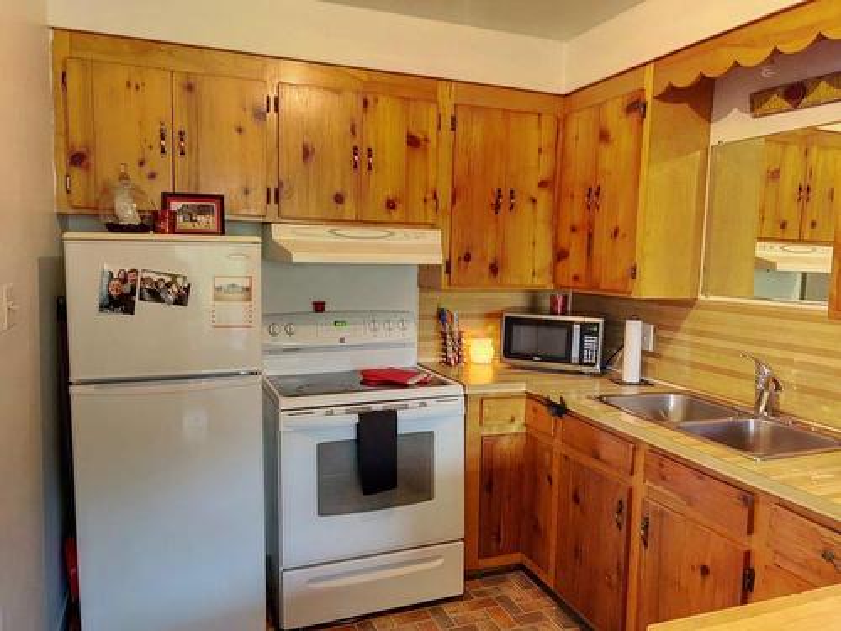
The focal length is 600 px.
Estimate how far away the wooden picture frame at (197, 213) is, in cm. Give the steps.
Opposite edges: (161, 210), (224, 212)
Real span ~ 25.7 cm
Span in pixels = sqrt((224 - 161)**2 + (212 - 210)**2) = 63 px
Depth = focal length * real span / span in pixels = 600 * 25.7 / 63 = 244.8 cm
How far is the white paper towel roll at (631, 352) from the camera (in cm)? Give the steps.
Opposite edges: (633, 319), (630, 384)
Real span ~ 29.8 cm
Span in pixels = sqrt((633 - 630)**2 + (384 - 319)**2) = 65 px
Depth = focal length * real span / span in pixels = 600 * 29.8 / 65 = 275.1 cm
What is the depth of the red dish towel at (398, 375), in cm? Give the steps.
Opposite edges: (360, 376), (429, 376)
Real span ~ 30.8 cm
Span in pixels = 429 - 360 = 69 px
Depth = focal length * real span / span in pixels = 600 * 30.8 / 69 = 267.8 cm
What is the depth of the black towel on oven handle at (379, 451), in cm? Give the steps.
Opposite edges: (376, 410), (376, 494)
Real span ~ 33.5 cm
Span in pixels = 494 - 410 = 84 px
Depth = focal length * real span / span in pixels = 600 * 33.5 / 84 = 239.3 cm
